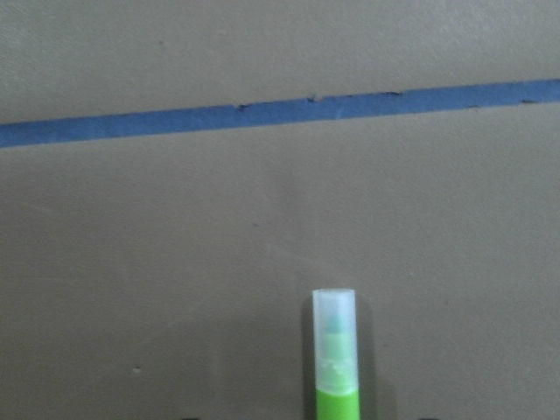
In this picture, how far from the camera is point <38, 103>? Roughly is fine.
171 mm.
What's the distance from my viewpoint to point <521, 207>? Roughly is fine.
167 mm.
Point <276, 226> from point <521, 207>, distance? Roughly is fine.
101 mm.
